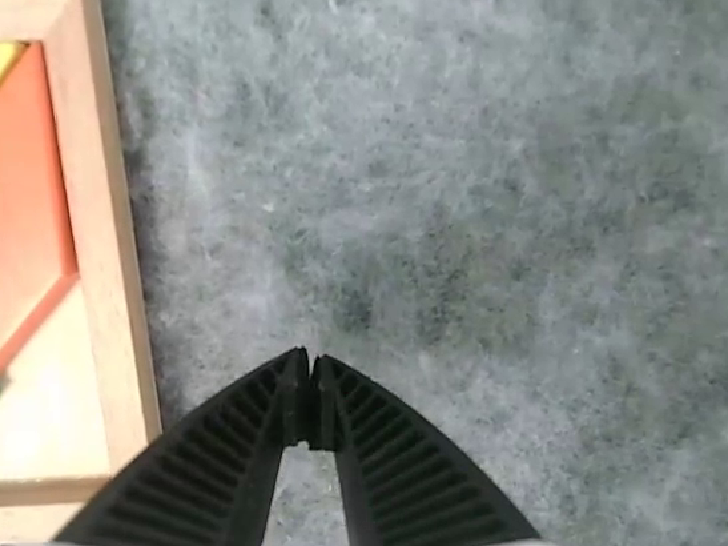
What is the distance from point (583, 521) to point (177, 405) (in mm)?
102

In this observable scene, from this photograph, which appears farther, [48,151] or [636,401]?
[636,401]

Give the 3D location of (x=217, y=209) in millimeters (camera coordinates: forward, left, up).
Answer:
(137, 34, 15)

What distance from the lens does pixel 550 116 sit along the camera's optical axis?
0.133 metres

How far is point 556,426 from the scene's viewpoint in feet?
0.482

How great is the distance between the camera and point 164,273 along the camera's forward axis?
14.0 centimetres

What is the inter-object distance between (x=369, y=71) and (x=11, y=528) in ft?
0.437

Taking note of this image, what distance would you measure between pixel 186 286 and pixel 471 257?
0.218ft

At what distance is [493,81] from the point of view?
132 millimetres

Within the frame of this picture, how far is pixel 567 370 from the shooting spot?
0.145 m

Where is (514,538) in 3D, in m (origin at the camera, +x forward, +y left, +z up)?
(0.083, -0.020, -0.036)

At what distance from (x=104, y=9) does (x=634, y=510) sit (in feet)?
0.551

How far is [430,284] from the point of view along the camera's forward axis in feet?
0.461

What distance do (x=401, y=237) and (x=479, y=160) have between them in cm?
2.4

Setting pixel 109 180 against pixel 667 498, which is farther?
pixel 667 498

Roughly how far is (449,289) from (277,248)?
0.041 m

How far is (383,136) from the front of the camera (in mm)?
134

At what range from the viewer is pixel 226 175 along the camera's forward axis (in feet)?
0.445

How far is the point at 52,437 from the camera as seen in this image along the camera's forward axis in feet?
0.470

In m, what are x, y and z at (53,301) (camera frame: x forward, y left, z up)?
(0.133, 0.069, -0.006)
